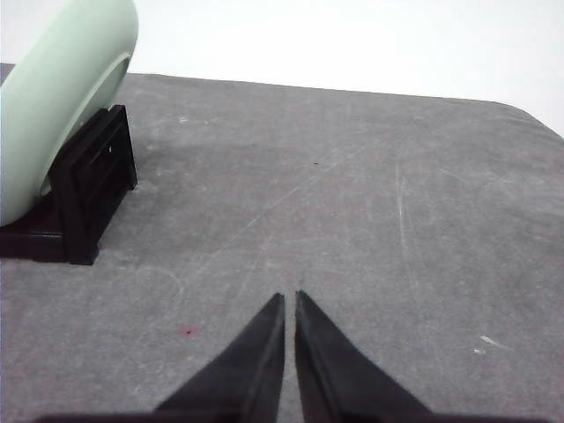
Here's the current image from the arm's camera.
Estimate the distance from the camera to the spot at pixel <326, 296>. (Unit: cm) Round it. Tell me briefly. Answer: Looks like 29 centimeters.
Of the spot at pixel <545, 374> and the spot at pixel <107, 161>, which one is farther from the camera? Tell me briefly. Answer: The spot at pixel <107, 161> is further away.
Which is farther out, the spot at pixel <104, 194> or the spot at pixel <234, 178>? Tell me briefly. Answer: The spot at pixel <234, 178> is further away.
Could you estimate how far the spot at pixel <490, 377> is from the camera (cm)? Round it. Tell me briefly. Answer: It's 24 centimeters away.
